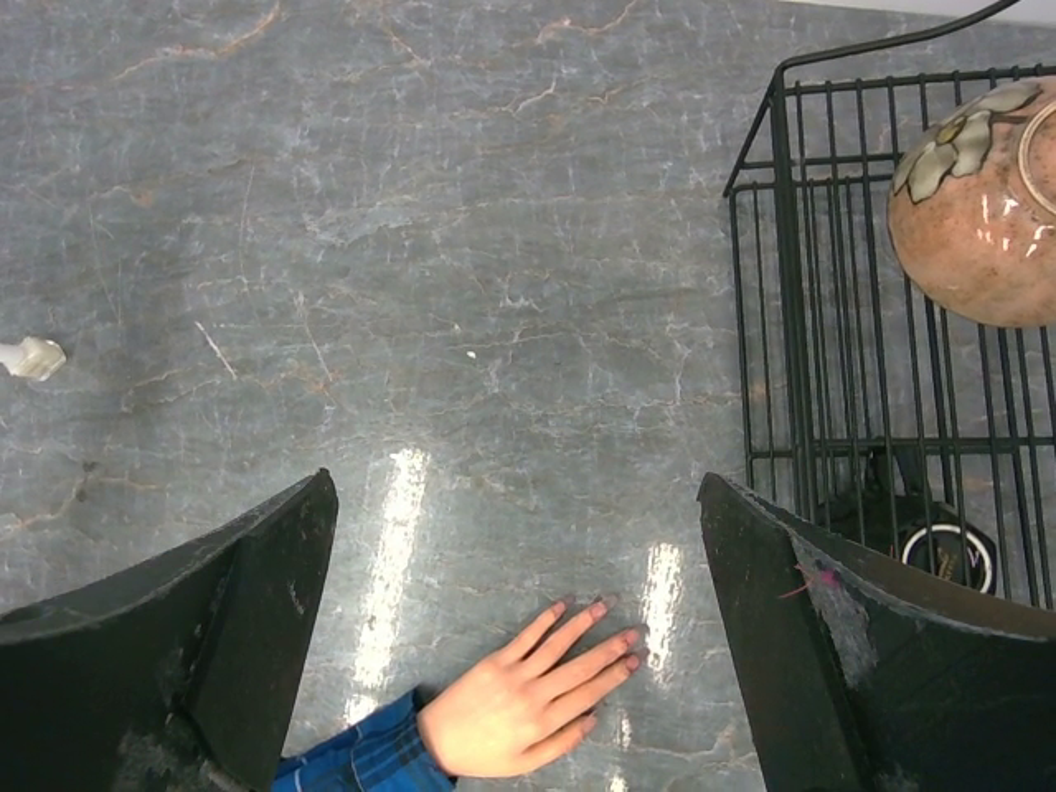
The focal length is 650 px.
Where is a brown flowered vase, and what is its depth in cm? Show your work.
Position in the image: (982, 198)
Endpoints: (971, 103), (971, 319)
Apparent span = 319 − 103 = 216 px
True span ≈ 11.0 cm
Depth = focal length × true span / apparent span = 650 × 11.0 / 216 = 33.1 cm
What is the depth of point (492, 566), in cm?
51.4
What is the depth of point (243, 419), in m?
0.56
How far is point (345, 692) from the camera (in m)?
0.52
